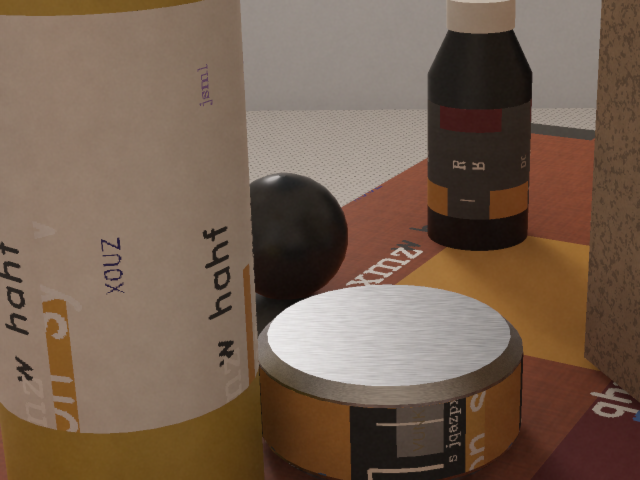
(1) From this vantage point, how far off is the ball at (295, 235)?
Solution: That's 478 mm.
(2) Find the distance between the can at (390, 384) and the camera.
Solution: Maybe 357 mm.
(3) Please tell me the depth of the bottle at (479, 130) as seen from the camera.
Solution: About 534 mm from the camera.
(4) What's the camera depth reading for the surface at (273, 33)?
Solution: Somewhere near 3986 mm.
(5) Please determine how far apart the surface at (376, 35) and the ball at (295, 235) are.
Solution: It comes to 3549 mm.
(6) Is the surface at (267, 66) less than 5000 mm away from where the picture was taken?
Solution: yes
